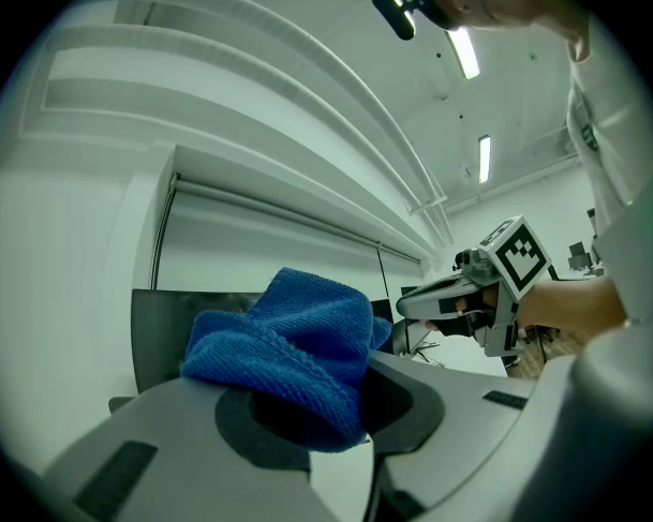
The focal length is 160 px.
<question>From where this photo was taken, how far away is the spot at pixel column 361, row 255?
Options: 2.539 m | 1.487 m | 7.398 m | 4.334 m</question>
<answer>1.487 m</answer>
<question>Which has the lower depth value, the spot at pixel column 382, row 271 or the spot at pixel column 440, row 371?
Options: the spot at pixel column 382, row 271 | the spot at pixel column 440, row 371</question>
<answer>the spot at pixel column 440, row 371</answer>
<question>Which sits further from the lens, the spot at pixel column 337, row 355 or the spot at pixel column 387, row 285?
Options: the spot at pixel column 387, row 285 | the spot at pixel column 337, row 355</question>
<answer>the spot at pixel column 387, row 285</answer>
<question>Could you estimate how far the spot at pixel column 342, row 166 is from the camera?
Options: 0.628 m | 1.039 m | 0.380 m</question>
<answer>1.039 m</answer>
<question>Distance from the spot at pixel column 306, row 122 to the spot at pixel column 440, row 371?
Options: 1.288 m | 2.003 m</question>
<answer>1.288 m</answer>
